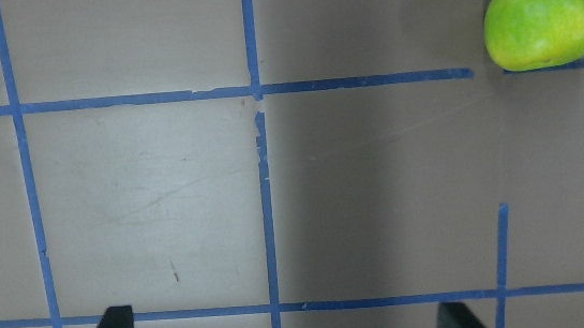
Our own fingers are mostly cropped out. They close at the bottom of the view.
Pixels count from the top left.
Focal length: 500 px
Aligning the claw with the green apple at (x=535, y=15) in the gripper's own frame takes 219 mm right and 126 mm up.
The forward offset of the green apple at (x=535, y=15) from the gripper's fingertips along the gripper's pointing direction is 255 mm.
